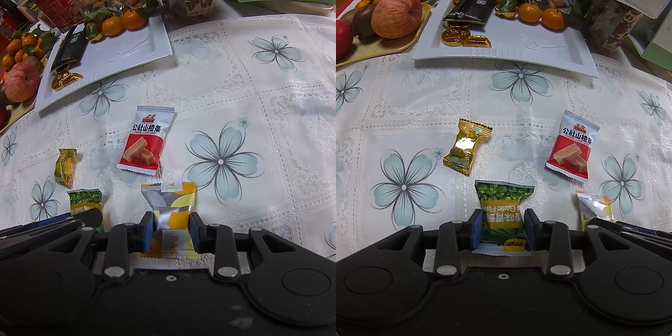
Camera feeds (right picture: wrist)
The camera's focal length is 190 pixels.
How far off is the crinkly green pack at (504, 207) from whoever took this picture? 0.16m
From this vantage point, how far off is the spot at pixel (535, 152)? 0.20m
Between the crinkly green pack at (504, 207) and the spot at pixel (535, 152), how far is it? 0.07m
